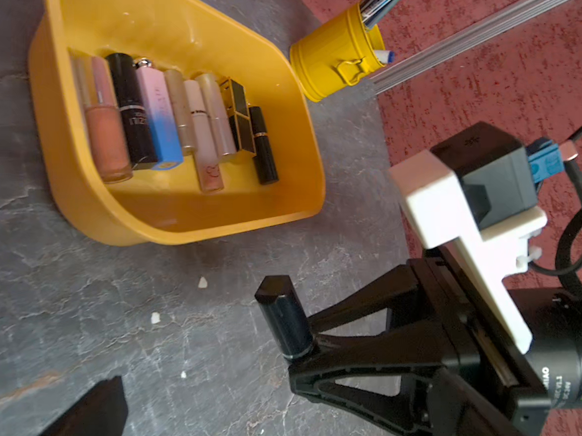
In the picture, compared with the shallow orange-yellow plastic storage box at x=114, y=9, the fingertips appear lower.
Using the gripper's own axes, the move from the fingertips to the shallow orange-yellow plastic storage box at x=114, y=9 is 109 mm left, 96 mm up and 192 mm forward.
